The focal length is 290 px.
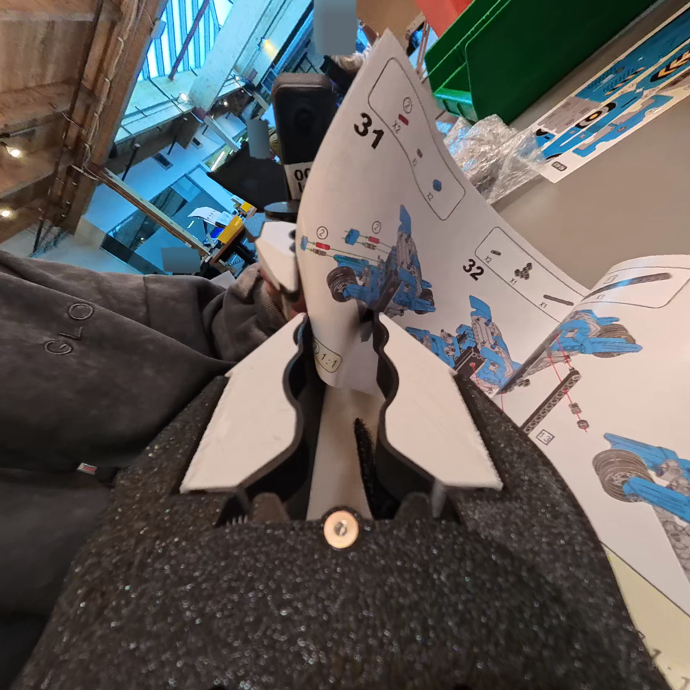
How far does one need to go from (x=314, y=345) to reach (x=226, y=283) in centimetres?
114.4

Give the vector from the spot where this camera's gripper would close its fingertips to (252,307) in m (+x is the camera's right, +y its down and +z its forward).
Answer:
(-0.106, -0.029, 0.182)

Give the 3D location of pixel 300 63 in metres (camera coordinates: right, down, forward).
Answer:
(-0.757, -4.764, 4.898)

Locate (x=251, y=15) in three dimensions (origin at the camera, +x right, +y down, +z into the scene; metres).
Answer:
(-1.510, -5.305, 4.668)

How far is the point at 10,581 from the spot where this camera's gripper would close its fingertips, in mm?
289

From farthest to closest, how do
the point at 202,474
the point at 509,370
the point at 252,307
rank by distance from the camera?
the point at 252,307
the point at 509,370
the point at 202,474

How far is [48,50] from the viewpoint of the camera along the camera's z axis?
11.016ft

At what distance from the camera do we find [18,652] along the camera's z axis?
196 millimetres

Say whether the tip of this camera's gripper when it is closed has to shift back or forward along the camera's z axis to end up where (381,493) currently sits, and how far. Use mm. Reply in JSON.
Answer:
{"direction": "forward", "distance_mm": 45}

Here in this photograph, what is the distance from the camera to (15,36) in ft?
9.725

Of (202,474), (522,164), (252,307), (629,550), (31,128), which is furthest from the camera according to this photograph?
(31,128)

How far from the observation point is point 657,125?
0.211 meters

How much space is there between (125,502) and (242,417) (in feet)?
0.095

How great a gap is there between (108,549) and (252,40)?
7253mm

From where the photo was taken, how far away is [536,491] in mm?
61

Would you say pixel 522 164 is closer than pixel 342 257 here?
No

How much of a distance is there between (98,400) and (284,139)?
278 mm

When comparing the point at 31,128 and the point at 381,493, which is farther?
the point at 31,128

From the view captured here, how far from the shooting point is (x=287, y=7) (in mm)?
4657

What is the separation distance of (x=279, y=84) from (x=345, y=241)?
0.494 ft

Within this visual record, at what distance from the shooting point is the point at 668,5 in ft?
0.909

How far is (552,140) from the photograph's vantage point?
0.284 meters

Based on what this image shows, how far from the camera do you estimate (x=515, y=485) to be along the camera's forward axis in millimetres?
62

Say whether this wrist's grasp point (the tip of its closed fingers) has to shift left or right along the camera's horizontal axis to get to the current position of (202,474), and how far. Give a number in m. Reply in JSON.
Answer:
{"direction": "left", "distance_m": 0.031}

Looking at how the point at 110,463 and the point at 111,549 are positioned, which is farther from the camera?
the point at 110,463

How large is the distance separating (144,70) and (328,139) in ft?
23.652

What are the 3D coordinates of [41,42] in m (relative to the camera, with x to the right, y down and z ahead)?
(-3.388, -3.376, 3.228)
